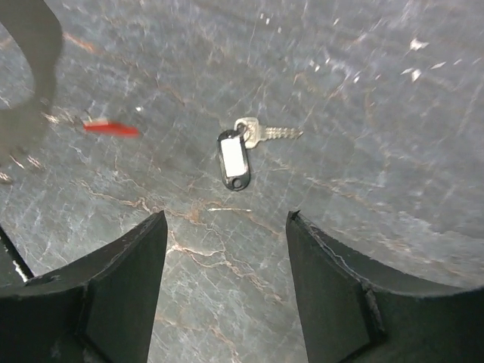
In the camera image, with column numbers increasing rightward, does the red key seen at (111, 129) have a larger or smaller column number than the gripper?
Smaller
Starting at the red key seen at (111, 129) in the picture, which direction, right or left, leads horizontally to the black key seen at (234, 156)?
Right
